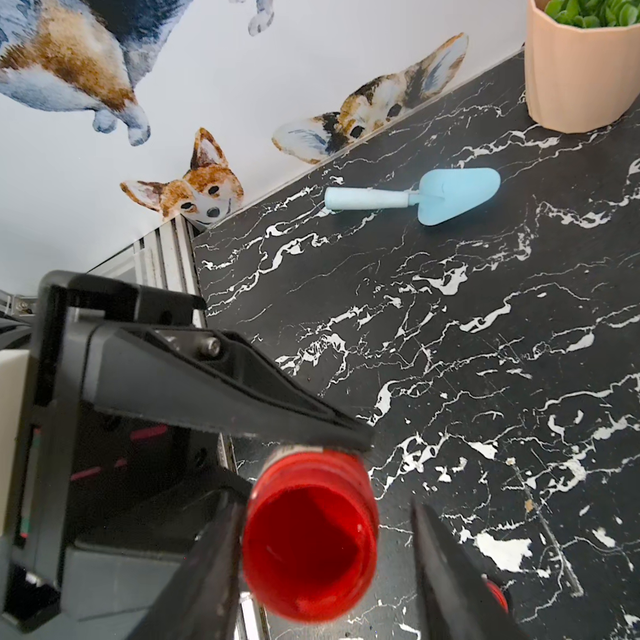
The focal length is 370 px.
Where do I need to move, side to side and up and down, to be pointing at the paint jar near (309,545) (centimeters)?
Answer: 0.5 left and 0.3 down
